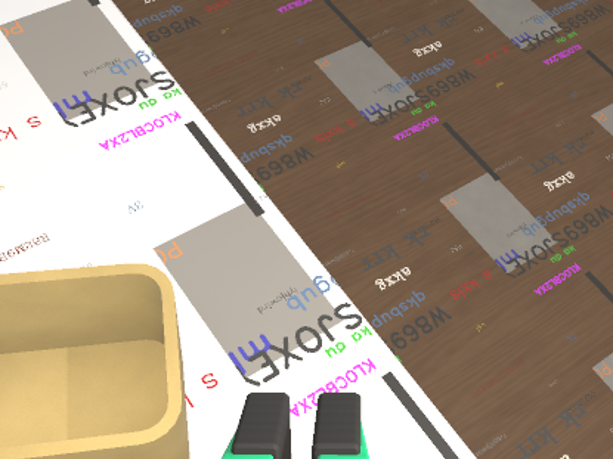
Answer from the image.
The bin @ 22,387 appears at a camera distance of 15.9 inches.
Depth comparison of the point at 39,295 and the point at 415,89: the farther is the point at 415,89.
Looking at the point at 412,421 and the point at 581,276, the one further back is the point at 581,276.
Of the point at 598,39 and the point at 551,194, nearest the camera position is the point at 551,194.
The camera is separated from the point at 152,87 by 20.5 inches.
